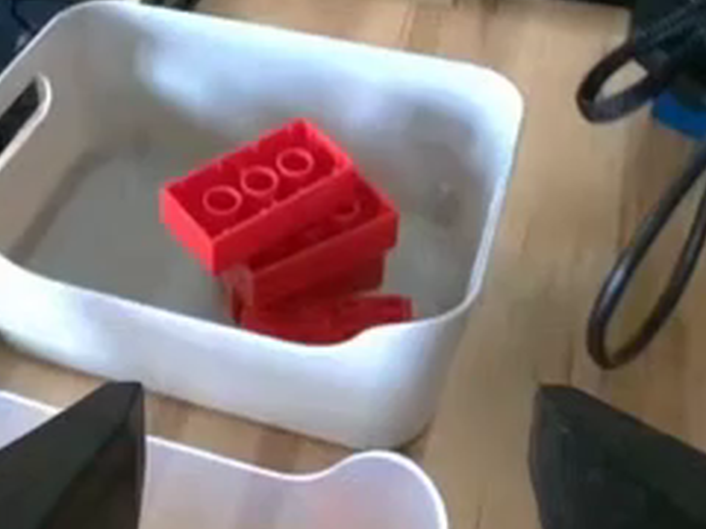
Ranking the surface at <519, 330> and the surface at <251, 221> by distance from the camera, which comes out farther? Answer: the surface at <519, 330>
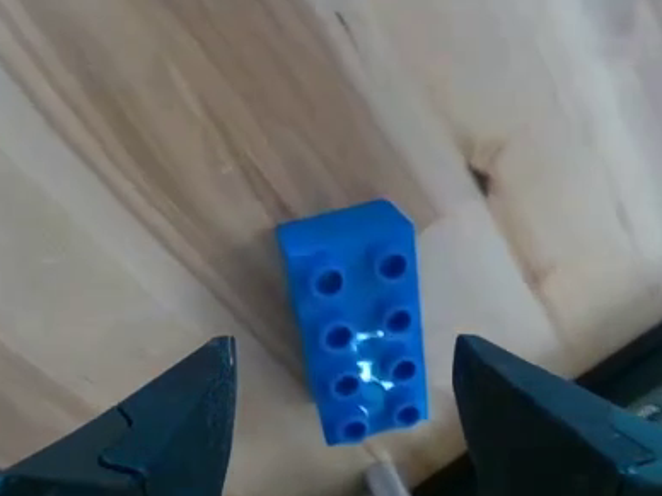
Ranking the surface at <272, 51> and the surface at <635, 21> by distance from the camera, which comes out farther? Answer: the surface at <635, 21>
